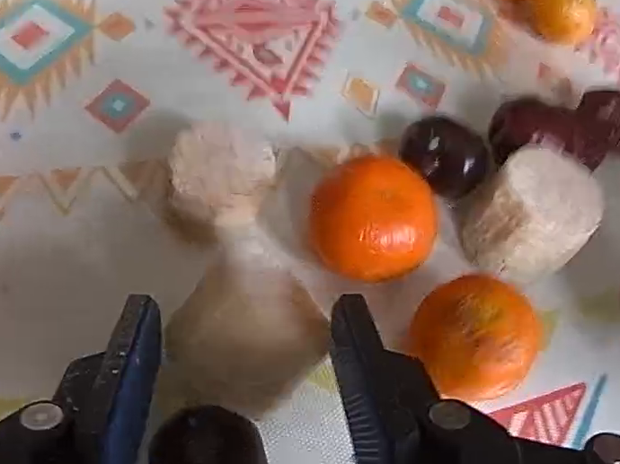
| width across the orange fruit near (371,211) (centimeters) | 3.4 |
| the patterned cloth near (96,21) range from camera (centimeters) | 21.2 |
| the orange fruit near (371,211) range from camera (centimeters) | 13.3 |
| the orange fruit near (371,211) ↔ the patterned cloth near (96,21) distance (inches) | 5.5 |
